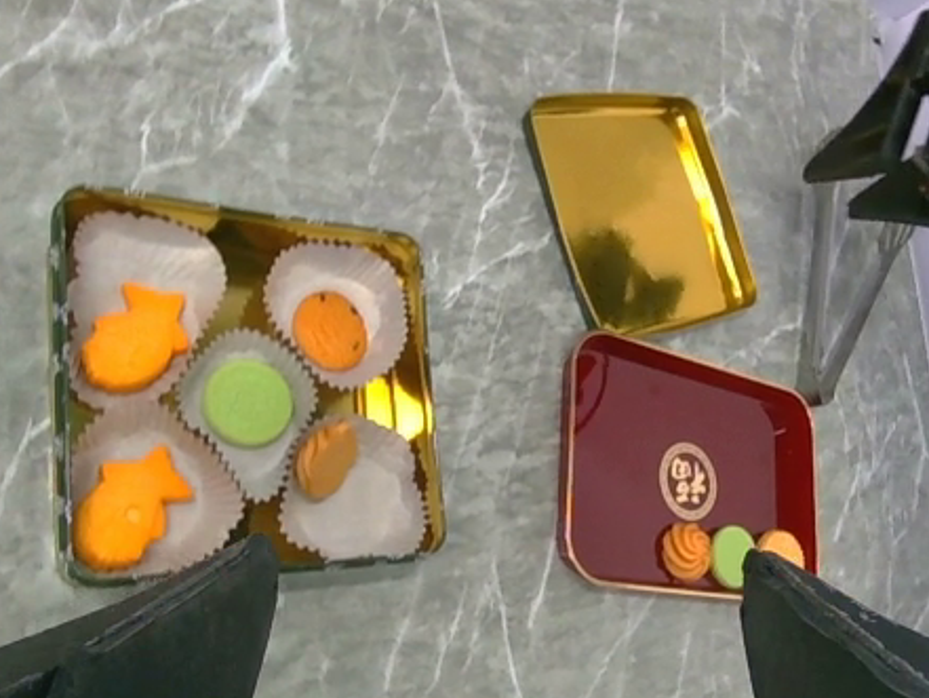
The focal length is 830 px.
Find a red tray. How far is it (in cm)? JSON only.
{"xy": [651, 416], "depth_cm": 57.9}
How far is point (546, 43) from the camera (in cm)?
58.6
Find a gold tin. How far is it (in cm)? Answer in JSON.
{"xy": [628, 169], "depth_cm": 61.1}
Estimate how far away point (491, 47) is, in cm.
55.6
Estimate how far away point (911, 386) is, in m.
0.79
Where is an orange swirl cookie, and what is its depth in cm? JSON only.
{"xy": [689, 553], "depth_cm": 56.1}
